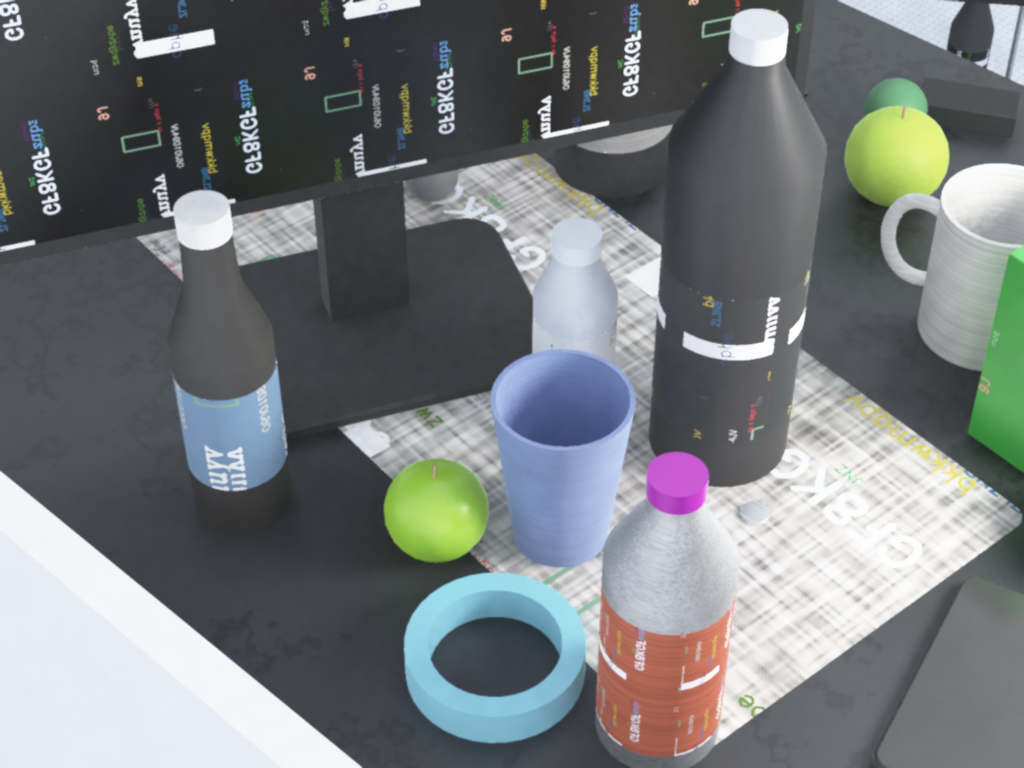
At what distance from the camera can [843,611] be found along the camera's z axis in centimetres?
112.9

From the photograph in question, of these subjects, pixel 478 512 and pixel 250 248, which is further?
pixel 250 248

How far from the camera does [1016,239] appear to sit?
1296mm

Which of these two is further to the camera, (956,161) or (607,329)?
(956,161)

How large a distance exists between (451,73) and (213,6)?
0.16 meters

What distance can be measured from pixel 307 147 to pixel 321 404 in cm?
16.9

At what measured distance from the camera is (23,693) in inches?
35.20

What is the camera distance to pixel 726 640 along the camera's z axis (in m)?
1.00

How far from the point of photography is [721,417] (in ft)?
3.80

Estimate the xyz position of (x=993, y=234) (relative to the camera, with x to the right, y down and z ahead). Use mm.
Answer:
(325, -101, 1300)

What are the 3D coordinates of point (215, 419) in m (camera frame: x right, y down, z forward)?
(-0.170, 0.020, 1.104)

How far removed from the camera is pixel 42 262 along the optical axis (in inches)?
53.47

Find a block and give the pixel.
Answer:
(971, 107)

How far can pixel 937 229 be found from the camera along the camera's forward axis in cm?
124.6

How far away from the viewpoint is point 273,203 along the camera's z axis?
120.2 cm

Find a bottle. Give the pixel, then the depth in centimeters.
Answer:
(226, 378), 108.2 centimeters

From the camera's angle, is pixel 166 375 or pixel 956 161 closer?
pixel 166 375

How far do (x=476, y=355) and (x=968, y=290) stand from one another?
322 millimetres

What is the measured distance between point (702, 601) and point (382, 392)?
360 mm
